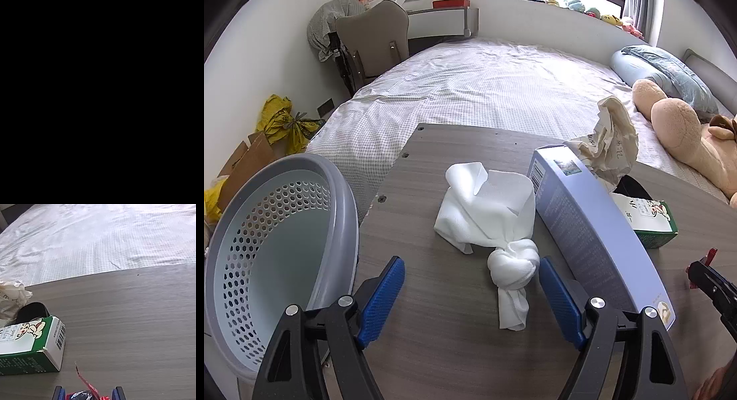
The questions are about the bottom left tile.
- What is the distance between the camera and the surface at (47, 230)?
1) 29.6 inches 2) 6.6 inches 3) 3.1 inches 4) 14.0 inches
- 1
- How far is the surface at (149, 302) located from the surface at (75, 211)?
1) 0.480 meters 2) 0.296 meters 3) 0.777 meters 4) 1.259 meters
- 3
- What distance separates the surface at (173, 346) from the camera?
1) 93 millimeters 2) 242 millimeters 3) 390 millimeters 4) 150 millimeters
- 4
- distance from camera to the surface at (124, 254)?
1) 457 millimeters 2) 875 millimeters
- 1
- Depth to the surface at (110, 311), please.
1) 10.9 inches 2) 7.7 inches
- 2
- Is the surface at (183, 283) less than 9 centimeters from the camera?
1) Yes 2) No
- 2
